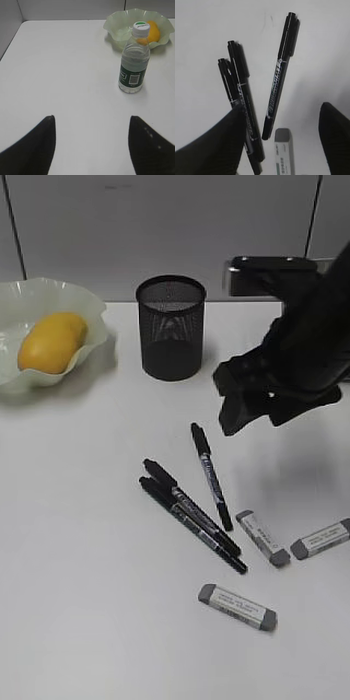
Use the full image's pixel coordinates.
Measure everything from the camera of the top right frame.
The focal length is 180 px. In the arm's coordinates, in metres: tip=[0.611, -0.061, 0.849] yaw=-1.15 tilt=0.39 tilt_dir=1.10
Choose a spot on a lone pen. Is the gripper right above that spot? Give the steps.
Lone pen: pixel (278, 75)
Going straight down, the gripper lands at: (298, 96)
Offset right in the picture ≈ -0.020 m
Offset up in the picture ≈ 0.022 m
Picture right, in the arm's axes = (cos(yaw), sin(yaw)) = (cos(-1.15), sin(-1.15)) = (0.408, -0.913)
Picture up, in the arm's axes = (-sin(yaw), cos(yaw)) = (0.913, 0.408)
Move = offset right * picture right + offset up * picture up = -0.020 * (0.408, -0.913) + 0.022 * (0.913, 0.408) = (0.012, 0.027) m
New position = tip + move = (0.611, -0.061) + (0.012, 0.027) = (0.623, -0.034) m
Length of the move = sqrt(0.012^2 + 0.027^2) = 0.030 m
Lined up (within 0.02 m)? 0.030 >= 0.02, so no
